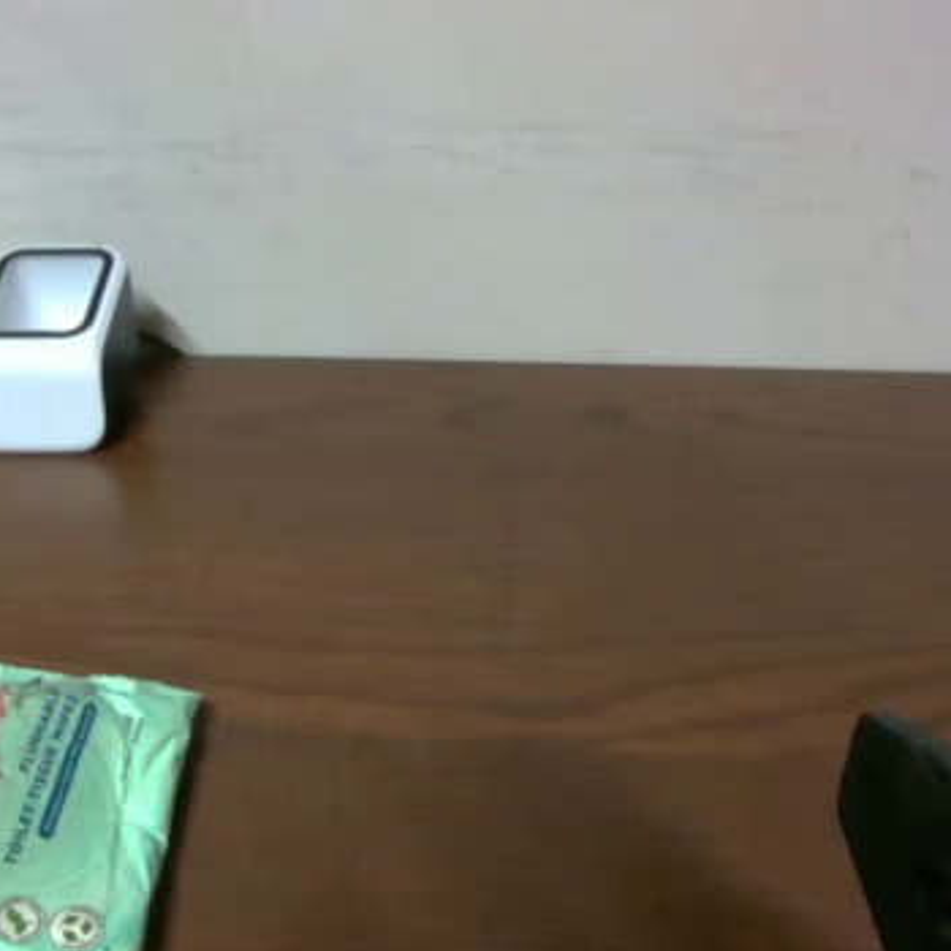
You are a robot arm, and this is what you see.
How far forward of the tool tip is the mint-green packet, along the tool axis? 139 millimetres or so.
Please say if the mint-green packet is on the left or right of the tool. The mint-green packet? left.
